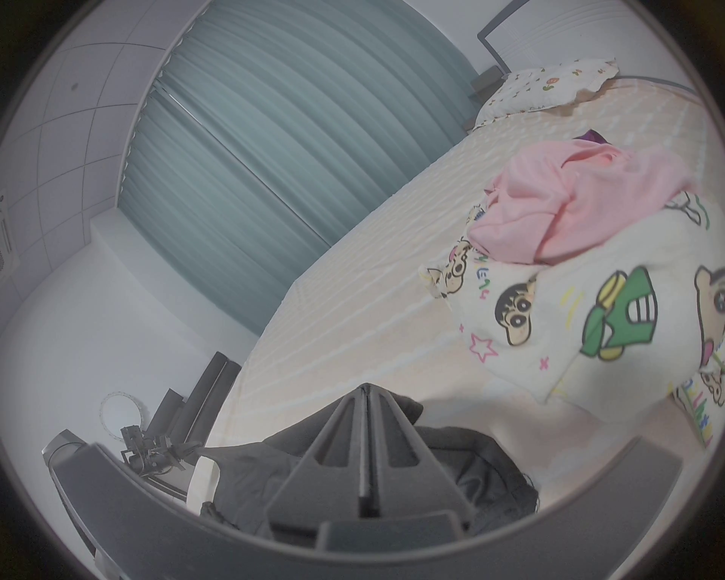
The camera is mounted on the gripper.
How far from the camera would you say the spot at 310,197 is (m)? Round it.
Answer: 1.4 m
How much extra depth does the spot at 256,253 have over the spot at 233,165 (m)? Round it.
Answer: 0.5 m
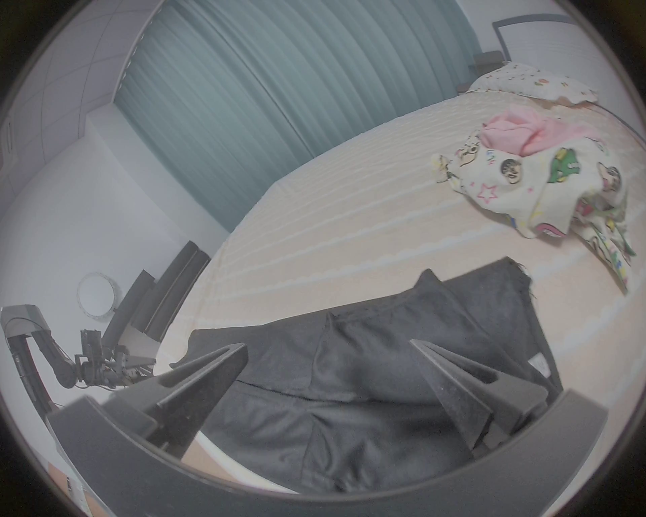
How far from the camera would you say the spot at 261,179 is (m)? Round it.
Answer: 1.7 m
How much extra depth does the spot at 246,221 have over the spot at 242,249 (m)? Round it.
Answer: 0.3 m
